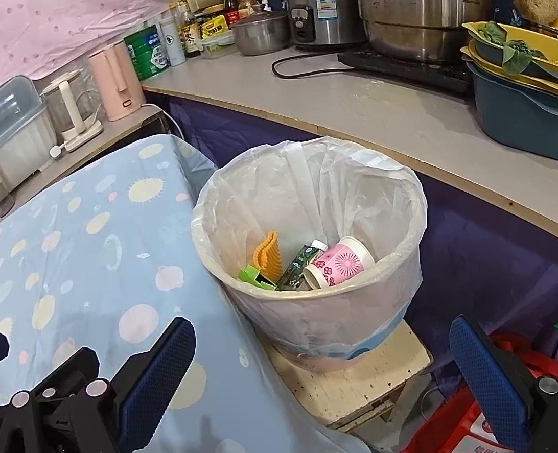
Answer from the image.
Judging by eye, pixel column 229, row 71 is 0.764m from the camera.
Measured from the camera, pixel column 297, row 20 is 0.691m away.
Seen from the camera, pixel column 466, row 75 lies at a depth of 0.410m.
